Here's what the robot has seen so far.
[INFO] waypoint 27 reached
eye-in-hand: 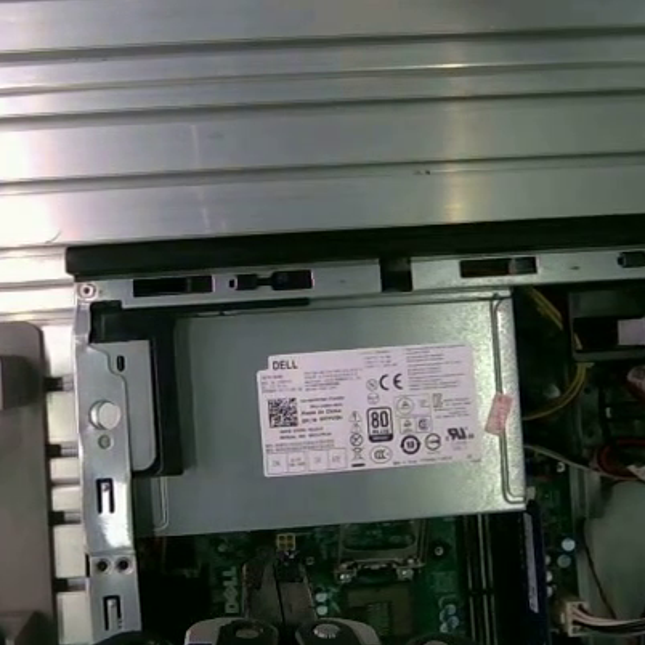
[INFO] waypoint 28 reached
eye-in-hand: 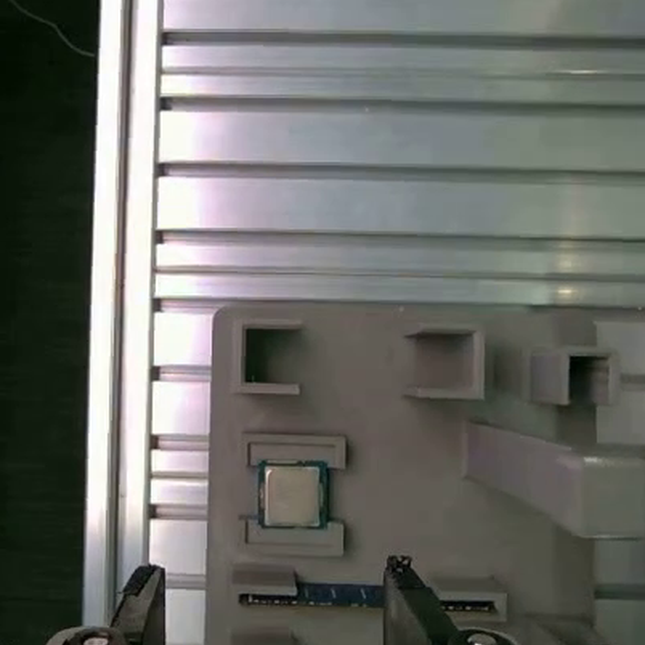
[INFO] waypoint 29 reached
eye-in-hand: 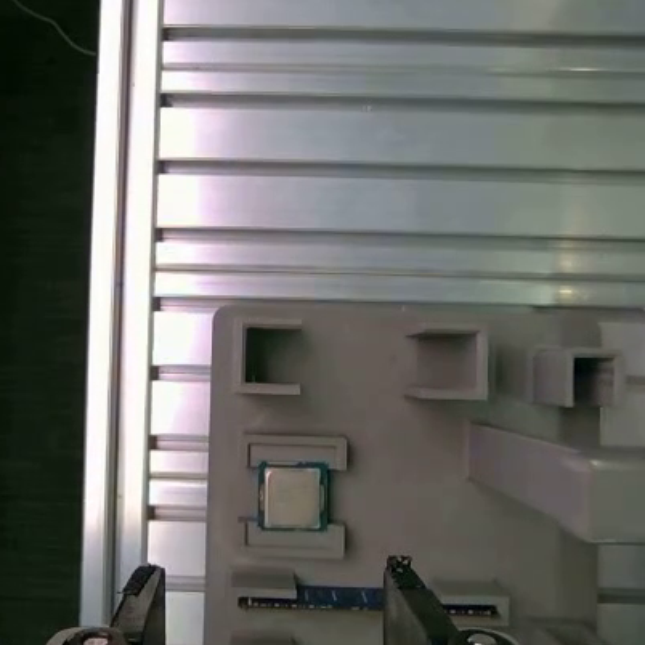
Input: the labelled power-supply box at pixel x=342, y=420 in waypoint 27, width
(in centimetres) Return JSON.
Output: {"result_cm": 7.8}
